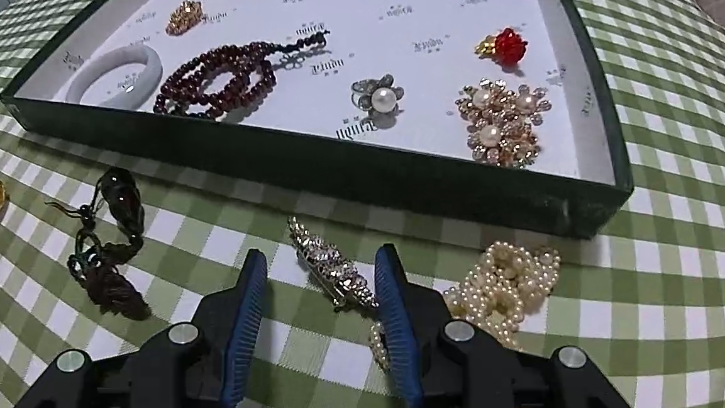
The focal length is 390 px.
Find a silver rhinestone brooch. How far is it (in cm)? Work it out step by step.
Location: (332, 268)
Edge pixels: (313, 281), (344, 256)
Span in pixels = √((344 - 313)² + (281 - 256)²) = 40 px
Actual span ≈ 1.4 cm
Distance = focal length · actual span / span in pixels = 390 · 1.4 / 40 = 13.7 cm
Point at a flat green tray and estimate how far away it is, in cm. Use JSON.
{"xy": [602, 199], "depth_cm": 10.1}
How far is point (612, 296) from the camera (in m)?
0.107
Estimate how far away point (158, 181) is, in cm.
16.7
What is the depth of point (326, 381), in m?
0.108
